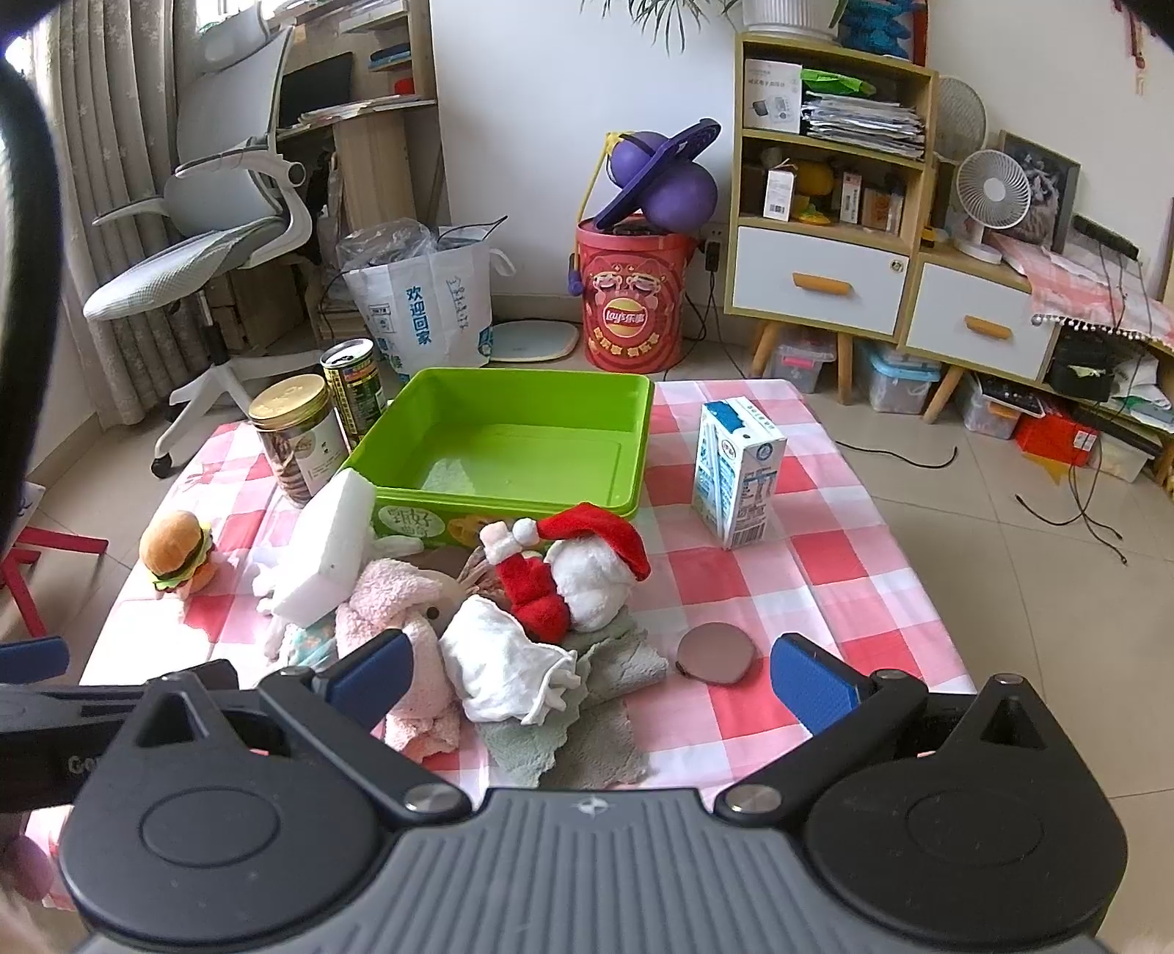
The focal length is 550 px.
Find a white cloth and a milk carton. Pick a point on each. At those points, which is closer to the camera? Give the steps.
White cloth: at (503, 674), depth ≈ 29.3 cm
Milk carton: at (739, 445), depth ≈ 37.7 cm
Compare the depths: 29.3 < 37.7
Closer to the camera: white cloth
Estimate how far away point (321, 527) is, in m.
0.331
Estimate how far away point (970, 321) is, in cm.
90.7
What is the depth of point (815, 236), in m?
0.924
